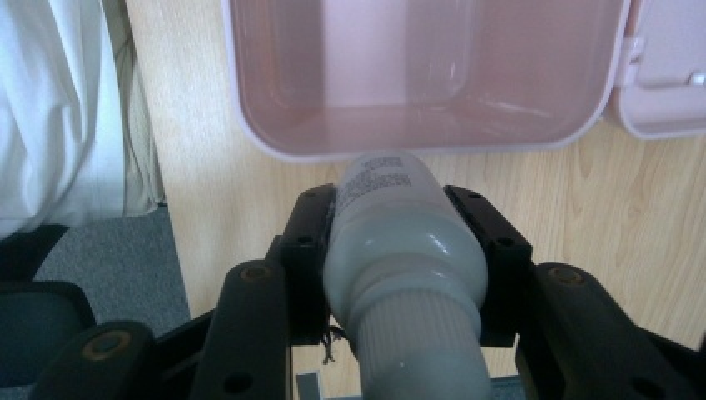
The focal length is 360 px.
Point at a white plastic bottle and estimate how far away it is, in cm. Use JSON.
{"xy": [405, 272], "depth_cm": 6.3}
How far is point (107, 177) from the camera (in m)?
0.29
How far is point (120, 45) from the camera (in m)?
0.26
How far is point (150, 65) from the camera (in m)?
0.24
